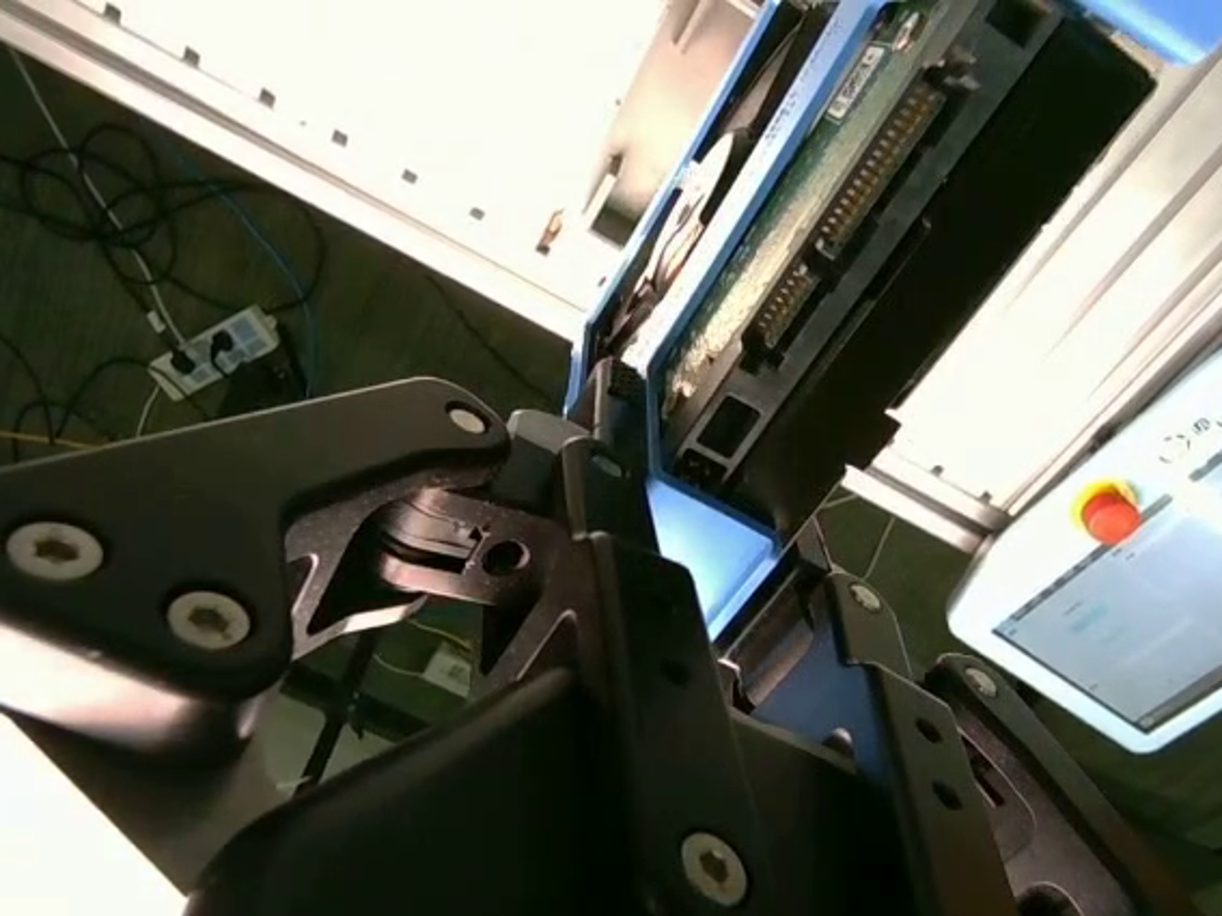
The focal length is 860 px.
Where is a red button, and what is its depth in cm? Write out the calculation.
Pixel: (1111, 518)
Opposite edges: (1091, 535), (1128, 499)
Size in the image = sqrt((1128 - 1091)**2 + (535 - 499)**2) = 52 px
Real size ~ 2.8 cm
Depth = focal length * real size / size in the image = 860 * 2.8 / 52 = 46.3 cm
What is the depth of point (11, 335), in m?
1.397
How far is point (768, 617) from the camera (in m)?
0.136
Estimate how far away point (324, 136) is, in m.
0.443
